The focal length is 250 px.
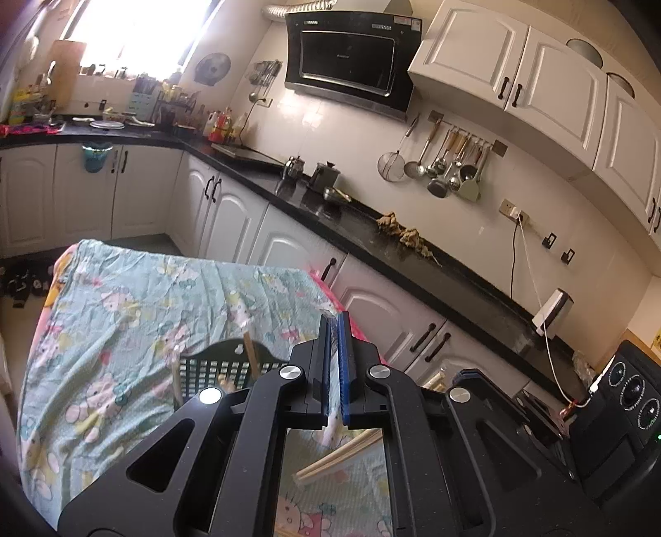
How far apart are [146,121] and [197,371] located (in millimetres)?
1878

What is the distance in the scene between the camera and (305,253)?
929mm

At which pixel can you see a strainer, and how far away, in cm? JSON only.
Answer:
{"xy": [392, 167], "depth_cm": 122.5}

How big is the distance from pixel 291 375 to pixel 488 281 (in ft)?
4.29

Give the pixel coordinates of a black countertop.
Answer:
(372,236)

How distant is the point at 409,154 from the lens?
1202 mm

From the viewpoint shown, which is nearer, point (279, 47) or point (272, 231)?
point (272, 231)

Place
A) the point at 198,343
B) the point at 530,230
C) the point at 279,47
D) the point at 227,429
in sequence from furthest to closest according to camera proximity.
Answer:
the point at 279,47 → the point at 530,230 → the point at 198,343 → the point at 227,429

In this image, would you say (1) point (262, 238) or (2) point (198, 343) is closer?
(2) point (198, 343)

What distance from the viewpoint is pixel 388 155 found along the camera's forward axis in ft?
4.03

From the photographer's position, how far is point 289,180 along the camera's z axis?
1306 millimetres

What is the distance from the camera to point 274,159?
1.61 m

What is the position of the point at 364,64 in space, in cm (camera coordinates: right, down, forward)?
(18.1, -104.8, 103.3)

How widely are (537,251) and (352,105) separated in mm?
1300

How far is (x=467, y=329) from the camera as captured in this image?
0.67m

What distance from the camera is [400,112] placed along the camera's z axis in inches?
43.31

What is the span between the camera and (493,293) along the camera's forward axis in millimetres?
1073

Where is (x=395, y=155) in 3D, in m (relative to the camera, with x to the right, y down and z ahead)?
(0.335, -0.554, 1.206)

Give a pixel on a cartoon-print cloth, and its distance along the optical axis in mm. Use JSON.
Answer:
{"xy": [124, 298], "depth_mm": 404}

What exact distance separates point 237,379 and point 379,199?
1.19 metres
